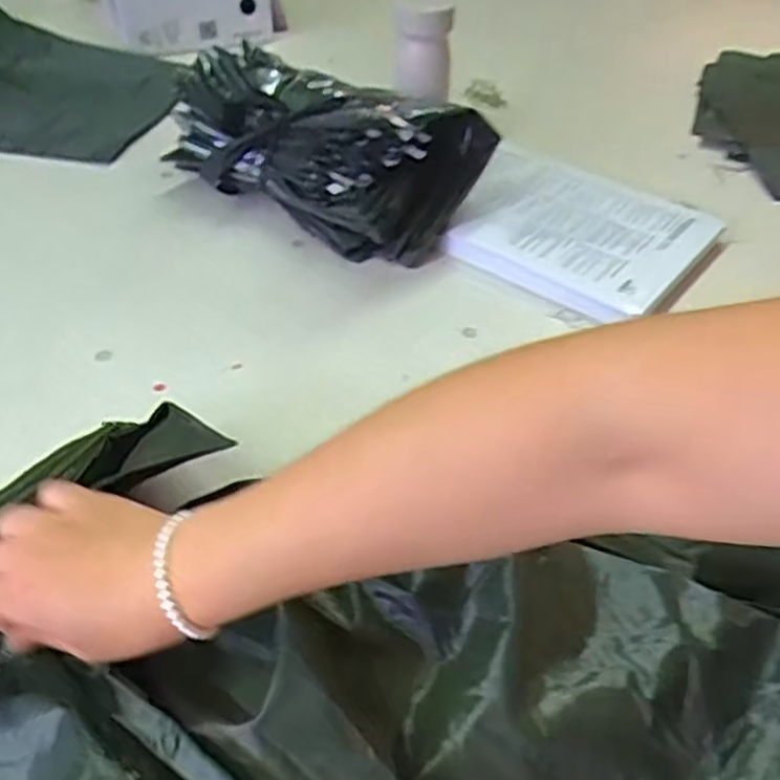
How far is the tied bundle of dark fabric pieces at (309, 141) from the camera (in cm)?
81.5
